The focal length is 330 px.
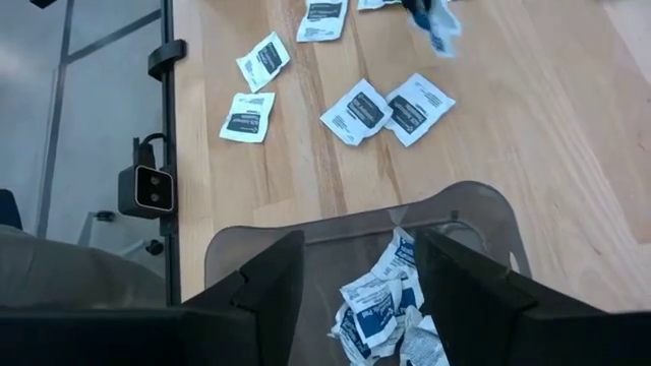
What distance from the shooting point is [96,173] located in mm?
1593

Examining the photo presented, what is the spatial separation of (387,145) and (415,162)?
29mm

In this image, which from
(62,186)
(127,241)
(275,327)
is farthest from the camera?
(62,186)

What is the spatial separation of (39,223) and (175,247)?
1.859 m

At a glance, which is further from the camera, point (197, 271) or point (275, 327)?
point (197, 271)

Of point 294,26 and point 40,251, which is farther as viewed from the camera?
point 40,251

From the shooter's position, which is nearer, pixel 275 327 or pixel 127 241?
pixel 275 327

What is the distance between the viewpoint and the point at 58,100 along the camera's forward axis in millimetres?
1871

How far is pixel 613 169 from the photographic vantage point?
224mm

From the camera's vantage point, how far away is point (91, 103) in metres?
1.755

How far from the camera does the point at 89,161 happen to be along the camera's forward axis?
5.369ft

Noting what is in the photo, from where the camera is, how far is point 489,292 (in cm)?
6.5

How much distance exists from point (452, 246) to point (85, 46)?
247.3 cm

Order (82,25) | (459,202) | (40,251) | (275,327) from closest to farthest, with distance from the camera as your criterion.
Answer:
(275,327) → (459,202) → (40,251) → (82,25)

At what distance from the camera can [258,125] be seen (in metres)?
0.338

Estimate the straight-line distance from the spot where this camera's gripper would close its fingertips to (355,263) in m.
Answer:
0.168

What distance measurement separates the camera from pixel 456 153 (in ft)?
0.868

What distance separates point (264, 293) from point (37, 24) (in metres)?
3.039

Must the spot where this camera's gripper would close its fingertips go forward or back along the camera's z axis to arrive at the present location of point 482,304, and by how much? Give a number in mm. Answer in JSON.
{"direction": "back", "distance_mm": 42}

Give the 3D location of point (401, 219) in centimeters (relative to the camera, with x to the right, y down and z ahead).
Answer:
(6.1, 2.7, 26.4)

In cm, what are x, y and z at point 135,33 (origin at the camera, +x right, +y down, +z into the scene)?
(-104.1, -84.0, 178.8)

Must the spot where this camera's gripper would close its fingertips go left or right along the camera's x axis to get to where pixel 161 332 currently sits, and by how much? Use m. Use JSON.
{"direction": "left", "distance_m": 0.028}

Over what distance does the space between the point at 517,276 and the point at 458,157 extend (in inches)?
8.17

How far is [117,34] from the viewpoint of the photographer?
6.048 feet

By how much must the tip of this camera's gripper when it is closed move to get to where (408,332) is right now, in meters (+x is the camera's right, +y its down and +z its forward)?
(0.047, 0.083, 0.117)

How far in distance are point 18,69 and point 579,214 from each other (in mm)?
2965

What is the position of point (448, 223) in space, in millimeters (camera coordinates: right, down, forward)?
(94, 29, 253)
